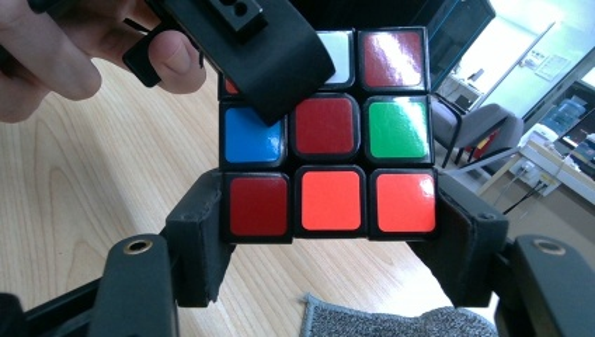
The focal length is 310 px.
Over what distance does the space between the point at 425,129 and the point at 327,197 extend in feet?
0.101

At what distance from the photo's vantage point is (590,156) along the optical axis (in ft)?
4.176

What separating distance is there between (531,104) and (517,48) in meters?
0.733

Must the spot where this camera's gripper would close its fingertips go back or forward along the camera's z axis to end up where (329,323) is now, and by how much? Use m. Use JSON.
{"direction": "forward", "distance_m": 0.079}

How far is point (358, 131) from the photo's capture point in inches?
3.06

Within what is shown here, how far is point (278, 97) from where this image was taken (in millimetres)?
76

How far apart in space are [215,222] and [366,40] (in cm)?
6.0

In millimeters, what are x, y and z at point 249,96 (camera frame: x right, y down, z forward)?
(-11, -17, 74)

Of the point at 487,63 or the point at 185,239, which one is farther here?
the point at 487,63

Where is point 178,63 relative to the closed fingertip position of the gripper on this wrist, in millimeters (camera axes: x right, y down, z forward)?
(-56, -49, 10)

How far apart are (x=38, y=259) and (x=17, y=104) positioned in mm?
75

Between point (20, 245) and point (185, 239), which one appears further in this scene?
point (20, 245)

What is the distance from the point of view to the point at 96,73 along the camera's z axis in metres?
0.127

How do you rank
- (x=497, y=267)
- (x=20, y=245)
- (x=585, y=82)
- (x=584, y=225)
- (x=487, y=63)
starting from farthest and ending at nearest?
(x=487, y=63), (x=585, y=82), (x=584, y=225), (x=20, y=245), (x=497, y=267)

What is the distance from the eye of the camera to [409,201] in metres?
0.076

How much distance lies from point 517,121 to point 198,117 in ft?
12.012

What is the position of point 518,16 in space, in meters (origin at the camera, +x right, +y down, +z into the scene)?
(2.769, -1.898, 3.776)

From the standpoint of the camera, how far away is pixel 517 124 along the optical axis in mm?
3100

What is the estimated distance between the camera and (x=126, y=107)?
0.891 ft

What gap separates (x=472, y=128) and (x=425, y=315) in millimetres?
3410

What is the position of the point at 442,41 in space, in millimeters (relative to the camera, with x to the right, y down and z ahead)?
(786, -682, 1630)

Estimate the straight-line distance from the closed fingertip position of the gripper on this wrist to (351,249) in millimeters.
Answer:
176

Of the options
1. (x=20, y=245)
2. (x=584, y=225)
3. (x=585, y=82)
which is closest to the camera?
(x=20, y=245)

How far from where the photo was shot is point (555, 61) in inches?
142.76

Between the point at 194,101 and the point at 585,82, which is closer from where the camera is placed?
the point at 194,101

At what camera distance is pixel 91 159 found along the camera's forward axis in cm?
20.8

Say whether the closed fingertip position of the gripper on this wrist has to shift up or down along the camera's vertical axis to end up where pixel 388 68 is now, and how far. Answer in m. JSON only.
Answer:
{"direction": "up", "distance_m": 0.033}
